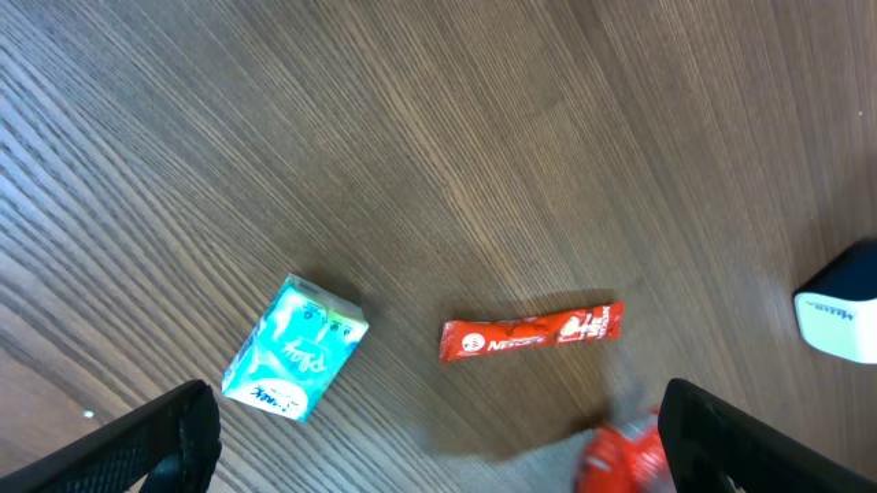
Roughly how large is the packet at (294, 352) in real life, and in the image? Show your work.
True span ≈ 7.4 cm
Edges: (259, 407), (332, 295)
Span in pixels = √((332 − 259)² + (407 − 295)²) = 134 px
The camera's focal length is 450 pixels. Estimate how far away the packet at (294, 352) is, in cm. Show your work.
Depth = focal length × true span ÷ span in pixels = 450 × 7.4 ÷ 134 = 24.9 cm
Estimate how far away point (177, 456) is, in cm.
8.3
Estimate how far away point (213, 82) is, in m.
0.217
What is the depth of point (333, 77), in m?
0.234
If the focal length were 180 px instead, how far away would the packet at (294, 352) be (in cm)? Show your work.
Depth = focal length × true span ÷ span in pixels = 180 × 7.4 ÷ 134 = 9.9 cm
